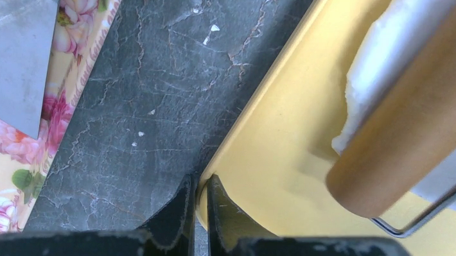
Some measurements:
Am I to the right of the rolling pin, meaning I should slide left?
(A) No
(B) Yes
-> A
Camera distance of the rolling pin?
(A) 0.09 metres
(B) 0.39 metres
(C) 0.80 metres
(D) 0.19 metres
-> A
